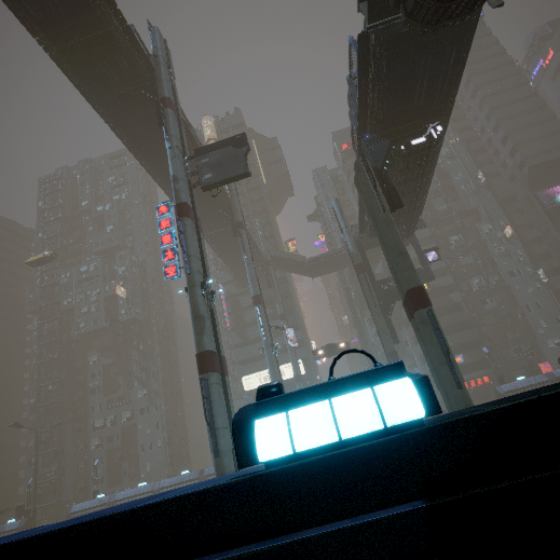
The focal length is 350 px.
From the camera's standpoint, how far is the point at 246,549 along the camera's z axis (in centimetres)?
189

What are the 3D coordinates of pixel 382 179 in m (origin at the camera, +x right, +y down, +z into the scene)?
(5.63, -5.44, 18.85)

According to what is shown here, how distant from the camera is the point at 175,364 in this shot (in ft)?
233

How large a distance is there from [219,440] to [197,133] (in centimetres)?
7792

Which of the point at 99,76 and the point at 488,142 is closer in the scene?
the point at 99,76

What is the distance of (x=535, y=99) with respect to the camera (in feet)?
200

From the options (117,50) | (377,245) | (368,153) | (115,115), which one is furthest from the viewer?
(377,245)

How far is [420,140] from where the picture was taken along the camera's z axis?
66.9 feet

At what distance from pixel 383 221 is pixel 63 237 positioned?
82906mm

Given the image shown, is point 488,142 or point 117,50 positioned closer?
point 117,50

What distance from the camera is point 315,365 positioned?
6607 cm

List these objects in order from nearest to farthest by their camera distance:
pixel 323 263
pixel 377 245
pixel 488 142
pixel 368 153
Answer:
pixel 368 153, pixel 377 245, pixel 323 263, pixel 488 142

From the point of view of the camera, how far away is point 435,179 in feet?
201

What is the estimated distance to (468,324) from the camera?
165 ft

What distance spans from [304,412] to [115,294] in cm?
6778

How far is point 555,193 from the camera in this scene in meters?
66.3

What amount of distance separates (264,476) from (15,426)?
6183cm

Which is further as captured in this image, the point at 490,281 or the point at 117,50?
the point at 490,281

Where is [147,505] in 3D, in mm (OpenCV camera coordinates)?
(-845, 1445, 2190)

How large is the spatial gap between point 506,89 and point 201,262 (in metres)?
71.6

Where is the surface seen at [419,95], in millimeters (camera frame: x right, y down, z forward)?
(7527, -9891, 18690)

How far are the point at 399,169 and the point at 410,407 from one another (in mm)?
22552

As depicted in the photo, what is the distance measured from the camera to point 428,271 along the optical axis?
108ft
